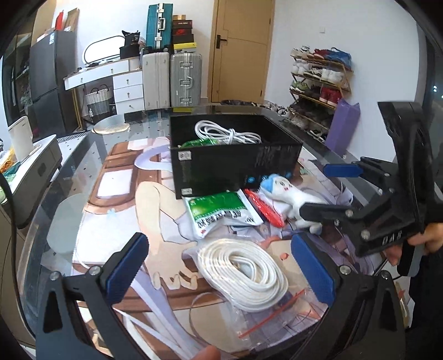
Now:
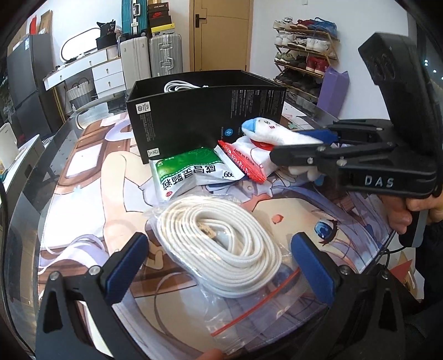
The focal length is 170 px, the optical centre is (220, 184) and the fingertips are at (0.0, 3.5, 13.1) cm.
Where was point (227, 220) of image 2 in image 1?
[251, 258]
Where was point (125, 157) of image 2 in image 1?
[158, 190]
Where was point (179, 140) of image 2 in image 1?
[210, 183]
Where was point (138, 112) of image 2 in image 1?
[179, 159]
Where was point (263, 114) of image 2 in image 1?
[281, 165]
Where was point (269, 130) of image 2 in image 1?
[283, 191]
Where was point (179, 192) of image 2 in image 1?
[211, 230]
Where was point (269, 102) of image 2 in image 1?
[287, 155]
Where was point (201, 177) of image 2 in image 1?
[228, 219]
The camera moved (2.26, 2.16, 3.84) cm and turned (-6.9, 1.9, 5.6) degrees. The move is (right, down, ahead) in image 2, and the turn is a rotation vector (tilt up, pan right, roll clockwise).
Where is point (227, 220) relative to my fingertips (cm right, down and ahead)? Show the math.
Match in image 1: (251, 258)
Lens distortion: too large to triangulate
Depth ≈ 10.9 cm
Right of the camera = (x - centre x) * depth / focal length = (227 - 220) * 10.9 / 170 = 0.4 cm
Down from the camera = (y - centre y) * depth / focal length = (220 - 184) * 10.9 / 170 = 2.3 cm
Offset = (right, down, depth) - fingertips = (0.4, 2.3, 10.9) - (0.0, 3.5, 13.1) = (0.4, -1.2, -2.2) cm
Would closing now pinch that exact spot? maybe
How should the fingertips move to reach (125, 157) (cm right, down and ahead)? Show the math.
Match in image 1: (158, 190)
Lens distortion: too large to triangulate
Depth ≈ 18.2 cm
Right of the camera ≈ -11.5 cm
Down from the camera ≈ -3.2 cm
Offset = (right, down, depth) - fingertips = (-11.5, -3.2, 18.2) - (0.0, 3.5, 13.1) = (-11.5, -6.7, 5.1) cm
Would closing now pinch that exact spot? no
